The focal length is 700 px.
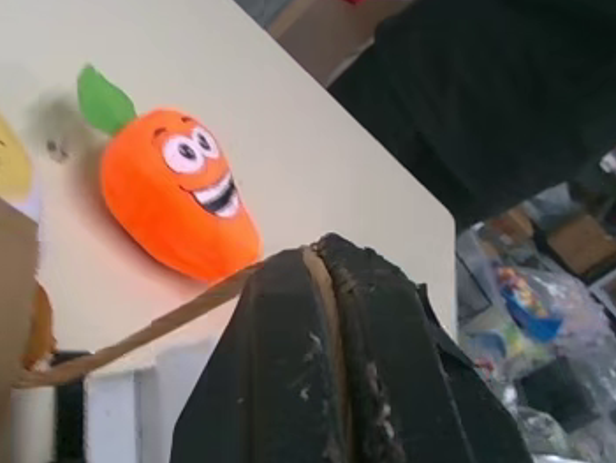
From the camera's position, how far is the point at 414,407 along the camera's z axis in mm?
64

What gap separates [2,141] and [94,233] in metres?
0.080

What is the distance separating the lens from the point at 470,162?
86.0 cm

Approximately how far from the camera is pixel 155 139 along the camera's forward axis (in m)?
0.300

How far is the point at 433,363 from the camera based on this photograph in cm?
6.8

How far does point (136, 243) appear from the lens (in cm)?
32.2

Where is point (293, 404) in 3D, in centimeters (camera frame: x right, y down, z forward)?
(-0.1, 1.6, 6.3)

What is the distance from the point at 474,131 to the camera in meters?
0.851

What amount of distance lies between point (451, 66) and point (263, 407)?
32.40 inches

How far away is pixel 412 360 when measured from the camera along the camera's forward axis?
69 mm

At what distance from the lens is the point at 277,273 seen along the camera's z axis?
8.4 cm

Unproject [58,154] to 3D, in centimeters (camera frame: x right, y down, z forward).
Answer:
(-11.5, -3.6, 31.2)

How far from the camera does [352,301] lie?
0.077 metres

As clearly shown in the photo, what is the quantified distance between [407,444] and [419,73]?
82.1cm

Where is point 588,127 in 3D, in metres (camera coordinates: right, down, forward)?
(0.335, -0.125, 0.848)
